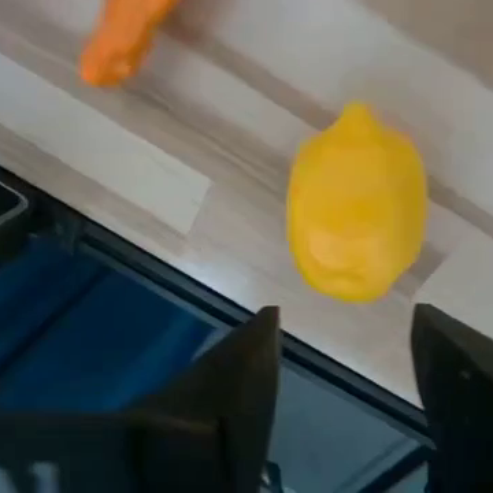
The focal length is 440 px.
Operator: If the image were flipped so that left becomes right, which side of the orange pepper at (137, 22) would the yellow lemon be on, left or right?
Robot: left
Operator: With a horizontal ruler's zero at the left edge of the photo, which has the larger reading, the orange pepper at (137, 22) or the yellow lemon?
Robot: the yellow lemon
